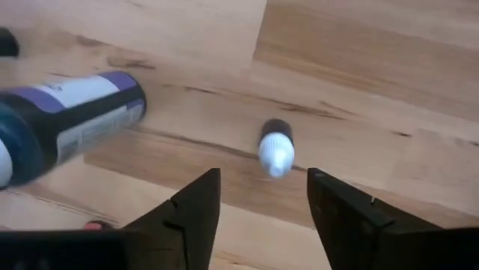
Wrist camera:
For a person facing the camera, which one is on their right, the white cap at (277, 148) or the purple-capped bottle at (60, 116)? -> The purple-capped bottle
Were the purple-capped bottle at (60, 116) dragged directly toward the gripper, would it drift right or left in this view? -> Right
